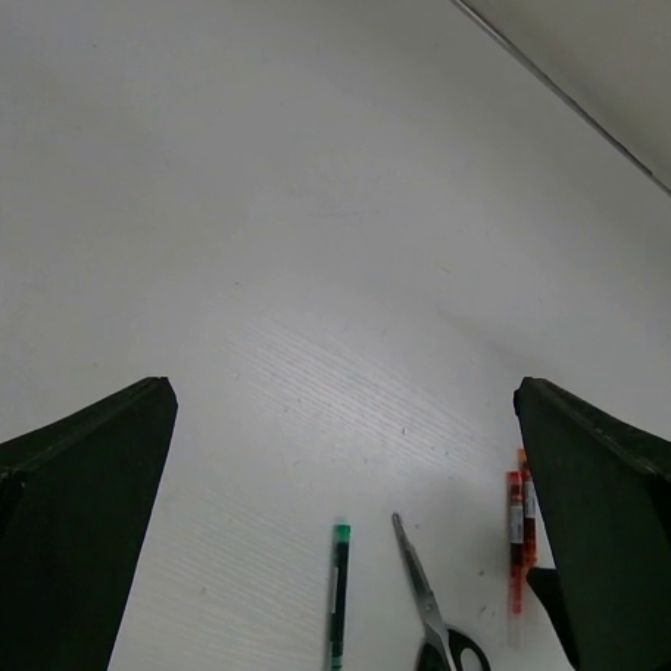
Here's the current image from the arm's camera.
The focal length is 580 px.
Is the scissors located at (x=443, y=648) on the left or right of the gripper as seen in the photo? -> Right, as far as I can tell.
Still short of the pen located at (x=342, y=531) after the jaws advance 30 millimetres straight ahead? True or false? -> true
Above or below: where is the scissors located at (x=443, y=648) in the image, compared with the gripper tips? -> The scissors located at (x=443, y=648) appears below the gripper tips in the image.
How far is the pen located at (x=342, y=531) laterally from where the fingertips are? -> Around 12 millimetres left.
